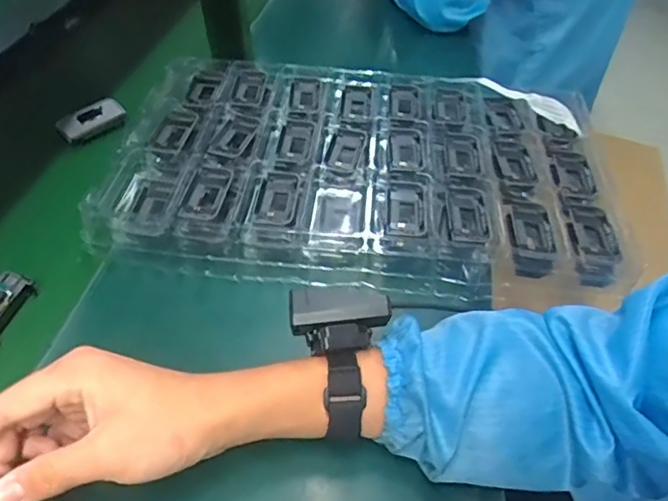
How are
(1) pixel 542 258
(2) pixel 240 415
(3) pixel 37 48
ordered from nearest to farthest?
(2) pixel 240 415 → (1) pixel 542 258 → (3) pixel 37 48

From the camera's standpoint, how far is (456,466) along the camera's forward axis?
0.357 m

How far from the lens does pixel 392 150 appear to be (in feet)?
1.896

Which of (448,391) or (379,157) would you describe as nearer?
(448,391)

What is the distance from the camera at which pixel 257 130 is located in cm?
58.9

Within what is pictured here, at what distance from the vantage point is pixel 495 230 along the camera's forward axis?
49.4 centimetres

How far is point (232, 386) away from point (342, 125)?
354 mm

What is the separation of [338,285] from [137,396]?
0.213 meters

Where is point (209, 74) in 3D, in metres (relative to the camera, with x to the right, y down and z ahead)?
(-0.152, -0.215, 0.660)

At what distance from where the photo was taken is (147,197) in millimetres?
534

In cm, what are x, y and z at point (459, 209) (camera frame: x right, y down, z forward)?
(12.0, -3.9, 51.2)

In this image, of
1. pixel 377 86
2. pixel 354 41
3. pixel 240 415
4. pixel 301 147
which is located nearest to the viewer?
pixel 240 415

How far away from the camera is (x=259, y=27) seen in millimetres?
1162

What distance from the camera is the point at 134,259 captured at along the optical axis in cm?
49.9

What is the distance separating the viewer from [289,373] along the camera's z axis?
349 millimetres

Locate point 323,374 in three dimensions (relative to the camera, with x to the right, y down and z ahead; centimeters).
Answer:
(-0.7, 8.1, 35.2)

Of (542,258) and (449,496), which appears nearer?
(449,496)

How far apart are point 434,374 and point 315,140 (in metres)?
0.329

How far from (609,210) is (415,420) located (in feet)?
1.036

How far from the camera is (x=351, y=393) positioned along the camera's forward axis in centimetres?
35.0

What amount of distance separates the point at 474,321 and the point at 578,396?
0.081 metres

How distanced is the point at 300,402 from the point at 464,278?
20.3 cm

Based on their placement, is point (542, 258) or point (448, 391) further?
point (542, 258)
